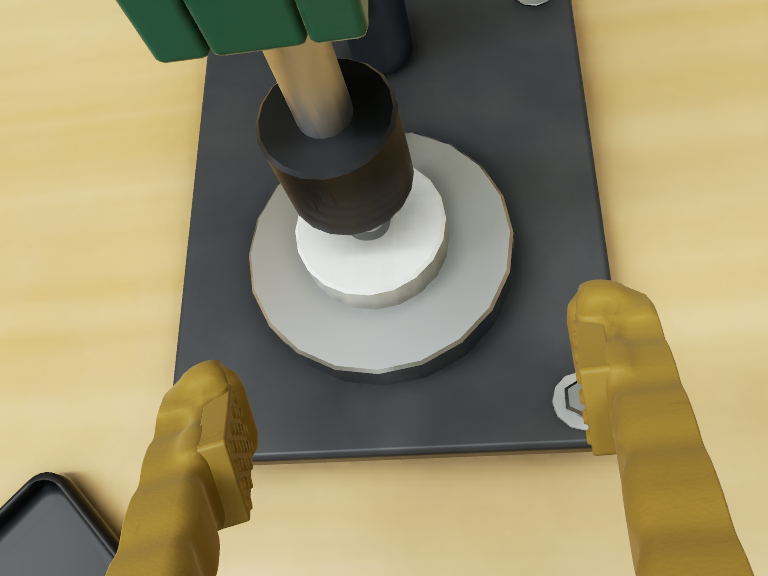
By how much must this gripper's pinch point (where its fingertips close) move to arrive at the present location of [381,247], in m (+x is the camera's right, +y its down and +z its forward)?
(-0.006, -0.034, 0.081)

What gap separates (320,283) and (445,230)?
0.048 m

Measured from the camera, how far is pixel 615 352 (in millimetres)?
135

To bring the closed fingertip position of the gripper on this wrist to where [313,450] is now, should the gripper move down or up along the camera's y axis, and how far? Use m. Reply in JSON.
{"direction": "down", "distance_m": 0.039}

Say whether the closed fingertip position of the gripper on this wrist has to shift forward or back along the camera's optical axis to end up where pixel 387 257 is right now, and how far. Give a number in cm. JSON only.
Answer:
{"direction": "forward", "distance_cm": 7.9}

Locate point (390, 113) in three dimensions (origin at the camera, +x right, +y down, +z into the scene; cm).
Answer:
(0.2, -4.7, 19.6)

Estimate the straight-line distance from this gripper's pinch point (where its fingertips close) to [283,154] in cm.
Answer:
6.9

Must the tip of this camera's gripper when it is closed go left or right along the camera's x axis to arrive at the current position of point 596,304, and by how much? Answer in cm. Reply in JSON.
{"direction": "right", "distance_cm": 3.9}

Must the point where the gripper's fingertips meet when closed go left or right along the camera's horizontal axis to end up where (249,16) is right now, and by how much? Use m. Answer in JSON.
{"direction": "left", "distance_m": 0.030}

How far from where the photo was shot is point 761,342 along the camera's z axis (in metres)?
0.264

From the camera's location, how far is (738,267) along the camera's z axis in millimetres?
276

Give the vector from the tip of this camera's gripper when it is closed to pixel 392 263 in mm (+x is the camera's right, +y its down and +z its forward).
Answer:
(-3, -28, 78)

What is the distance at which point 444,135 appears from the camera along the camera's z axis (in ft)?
1.006

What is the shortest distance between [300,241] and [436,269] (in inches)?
1.93

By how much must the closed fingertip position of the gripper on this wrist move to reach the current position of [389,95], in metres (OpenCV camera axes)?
(-0.004, -0.072, 0.026)

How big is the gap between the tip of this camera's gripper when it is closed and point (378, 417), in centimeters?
9.7

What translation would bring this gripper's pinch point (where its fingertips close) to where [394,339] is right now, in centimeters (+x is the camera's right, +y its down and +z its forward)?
(-0.2, -0.2, 8.4)

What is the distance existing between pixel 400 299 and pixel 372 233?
0.082ft

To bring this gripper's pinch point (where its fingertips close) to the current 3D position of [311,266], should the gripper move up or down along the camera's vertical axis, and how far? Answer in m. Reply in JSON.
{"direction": "up", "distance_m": 0.027}

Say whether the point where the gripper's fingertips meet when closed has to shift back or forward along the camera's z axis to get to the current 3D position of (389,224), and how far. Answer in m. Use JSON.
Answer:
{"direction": "forward", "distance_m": 0.083}
